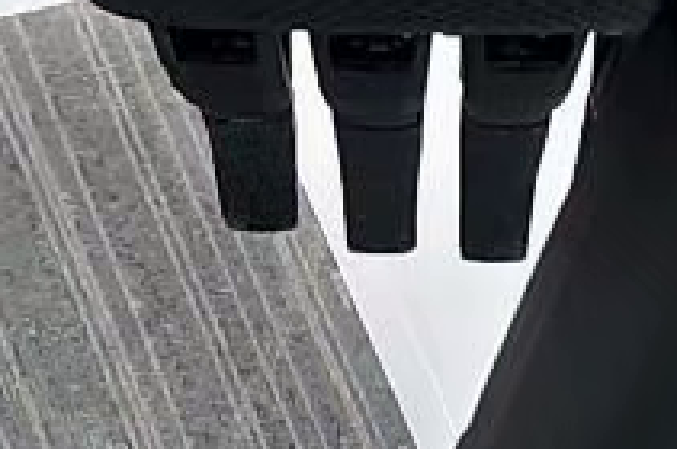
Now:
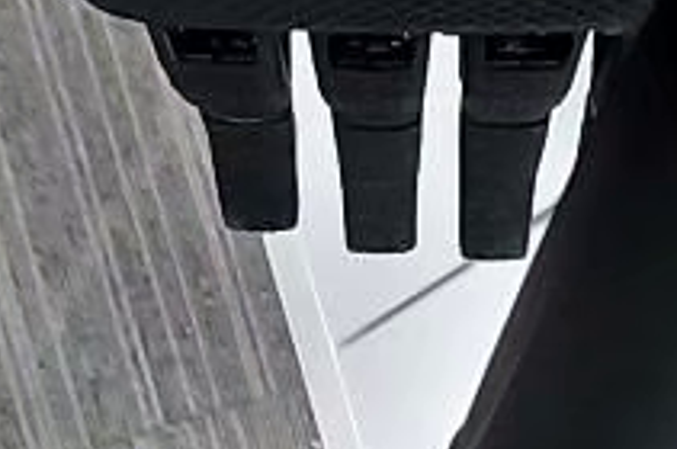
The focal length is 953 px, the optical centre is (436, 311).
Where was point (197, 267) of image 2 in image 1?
[337, 429]
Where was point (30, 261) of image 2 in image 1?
[184, 444]
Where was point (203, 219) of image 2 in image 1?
[336, 381]
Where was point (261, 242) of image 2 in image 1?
[393, 395]
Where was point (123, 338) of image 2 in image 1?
out of view
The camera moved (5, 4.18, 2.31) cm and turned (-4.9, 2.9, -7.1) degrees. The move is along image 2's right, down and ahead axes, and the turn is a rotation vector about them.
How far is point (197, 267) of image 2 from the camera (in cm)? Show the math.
Same point in image 1: (337, 429)
Lens distortion: small
Corrected for the turn = (337, 429) rotated by (4.9, -2.9, 7.1) degrees = (280, 332)
Disparity in x = 280 - 197 = 83 px
Pixels from centre = 280 - 436 = -156 px
Depth = (focal length × move right - pixels from centre × move ahead) / disparity = (953 × 5 - (-156) × 2.31) / 83 = (4765 - (-360.36)) / 83 = 5125.36 / 83 = 61.8 cm
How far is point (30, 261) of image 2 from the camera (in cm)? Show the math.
Same point in image 1: (184, 444)
Lens distortion: small
Corrected for the turn = (184, 444) rotated by (4.9, -2.9, 7.1) degrees = (124, 328)
Disparity in x = 124 - 30 = 94 px
Pixels from centre = 124 - 436 = -312 px
Depth = (focal length × move right - pixels from centre × move ahead) / disparity = (953 × 5 - (-312) × 2.31) / 94 = (4765 - (-720.72)) / 94 = 5485.72 / 94 = 58.4 cm
